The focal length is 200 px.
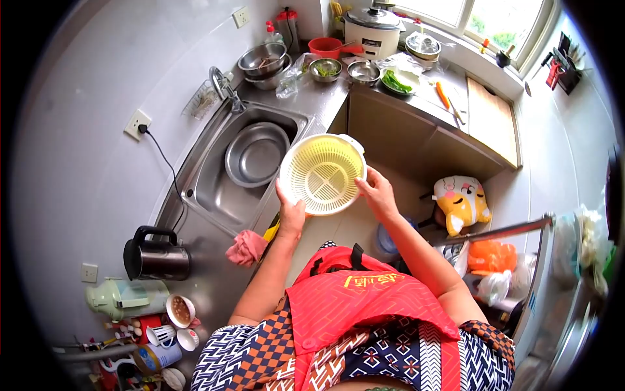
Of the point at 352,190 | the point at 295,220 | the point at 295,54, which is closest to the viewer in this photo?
the point at 295,220

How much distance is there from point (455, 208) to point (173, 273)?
1308 millimetres

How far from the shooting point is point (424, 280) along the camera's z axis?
0.331 meters

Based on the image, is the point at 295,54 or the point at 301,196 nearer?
the point at 301,196

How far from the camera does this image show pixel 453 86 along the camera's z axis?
798 mm

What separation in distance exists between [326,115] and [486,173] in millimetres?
986

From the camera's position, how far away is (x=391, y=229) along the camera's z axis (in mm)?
384

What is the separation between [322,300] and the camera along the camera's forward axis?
25.3 centimetres

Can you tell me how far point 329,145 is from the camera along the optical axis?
1.784 ft

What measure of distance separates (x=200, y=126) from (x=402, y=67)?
977mm

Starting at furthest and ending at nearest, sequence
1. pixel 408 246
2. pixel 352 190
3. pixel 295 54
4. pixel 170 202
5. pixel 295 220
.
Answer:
pixel 295 54 > pixel 170 202 > pixel 352 190 > pixel 295 220 > pixel 408 246

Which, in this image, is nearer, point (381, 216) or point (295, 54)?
point (381, 216)

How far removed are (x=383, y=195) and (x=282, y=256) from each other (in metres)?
0.245

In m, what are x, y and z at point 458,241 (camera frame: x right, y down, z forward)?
(0.644, 0.213, 0.736)

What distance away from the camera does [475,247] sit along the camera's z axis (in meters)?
0.522

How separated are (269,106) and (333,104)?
0.956 feet

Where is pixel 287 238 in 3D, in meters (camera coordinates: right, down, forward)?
(-0.063, 0.091, 0.408)

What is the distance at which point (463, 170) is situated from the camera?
41.70 inches

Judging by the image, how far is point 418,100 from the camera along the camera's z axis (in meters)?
0.778

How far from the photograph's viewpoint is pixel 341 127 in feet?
3.941

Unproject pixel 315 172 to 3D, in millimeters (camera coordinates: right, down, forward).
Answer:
(-6, -62, 560)

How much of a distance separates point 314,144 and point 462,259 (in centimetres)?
62.2

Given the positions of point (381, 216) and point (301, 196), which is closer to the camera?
point (381, 216)
